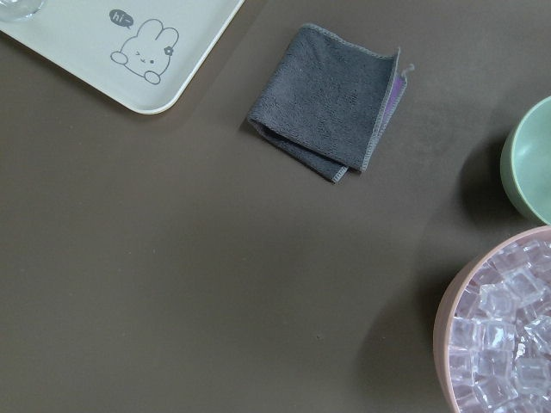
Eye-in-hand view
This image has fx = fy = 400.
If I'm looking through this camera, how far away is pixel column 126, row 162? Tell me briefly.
Close to 40.0 cm.

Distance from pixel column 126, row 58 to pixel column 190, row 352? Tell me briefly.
Looks like 30.4 cm.

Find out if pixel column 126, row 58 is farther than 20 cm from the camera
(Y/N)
Y

